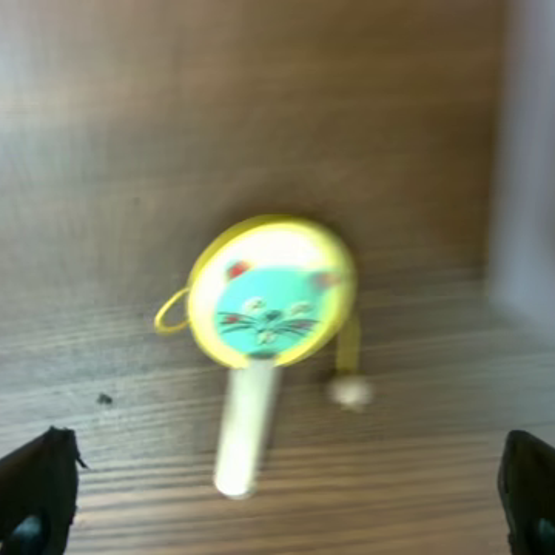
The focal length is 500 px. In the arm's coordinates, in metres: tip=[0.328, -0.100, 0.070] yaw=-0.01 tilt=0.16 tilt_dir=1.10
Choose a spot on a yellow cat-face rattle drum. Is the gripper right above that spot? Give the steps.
Yellow cat-face rattle drum: pixel (272, 279)
Spot straight below the gripper: (275, 325)
Error right in the picture: about -0.001 m
Error up in the picture: about 0.015 m
Picture right, in the arm's axes = (cos(yaw), sin(yaw)) = (cos(-0.01), sin(-0.01)) = (1.000, -0.010)
Picture up, in the arm's axes = (-sin(yaw), cos(yaw)) = (0.010, 1.000)
Move = error right * picture right + error up * picture up = -0.001 * (1.000, -0.010) + 0.015 * (0.010, 1.000) = (-0.001, 0.015) m
Target = tip + move = (0.328, -0.100) + (-0.001, 0.015) = (0.327, -0.085) m
Distance to move = sqrt((-0.001)^2 + 0.015^2) = 0.015 m
Lined up (within 0.02 m)? 0.015 < 0.02, so yes
